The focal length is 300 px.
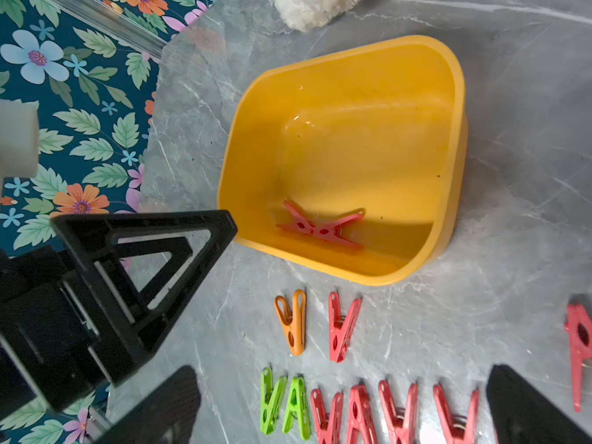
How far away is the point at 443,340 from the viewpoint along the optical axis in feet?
0.70

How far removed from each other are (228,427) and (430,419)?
9.74 inches

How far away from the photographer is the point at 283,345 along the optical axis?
1.057 ft

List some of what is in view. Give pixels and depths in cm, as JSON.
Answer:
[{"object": "orange pin", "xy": [292, 321], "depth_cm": 30.0}, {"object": "lone red pin", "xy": [591, 354], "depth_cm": 14.9}]

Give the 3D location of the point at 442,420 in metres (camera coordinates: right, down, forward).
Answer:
(0.103, 0.129, 0.198)

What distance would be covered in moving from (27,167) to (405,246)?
237 mm

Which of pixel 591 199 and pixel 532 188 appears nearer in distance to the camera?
pixel 591 199

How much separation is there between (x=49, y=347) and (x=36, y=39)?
0.70 metres

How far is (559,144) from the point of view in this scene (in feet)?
0.58

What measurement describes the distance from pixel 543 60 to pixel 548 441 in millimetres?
237

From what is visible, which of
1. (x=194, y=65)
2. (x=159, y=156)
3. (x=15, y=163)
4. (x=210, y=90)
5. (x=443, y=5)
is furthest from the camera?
(x=159, y=156)

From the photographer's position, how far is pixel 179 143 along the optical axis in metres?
0.56

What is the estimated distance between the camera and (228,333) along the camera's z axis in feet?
1.27

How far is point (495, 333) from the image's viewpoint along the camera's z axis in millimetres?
190

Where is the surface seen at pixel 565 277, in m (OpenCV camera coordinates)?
(0.170, 0.033, 0.168)

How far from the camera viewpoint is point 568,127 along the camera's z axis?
175 millimetres

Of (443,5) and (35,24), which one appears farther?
(35,24)

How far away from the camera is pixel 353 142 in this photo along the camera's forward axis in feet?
0.95
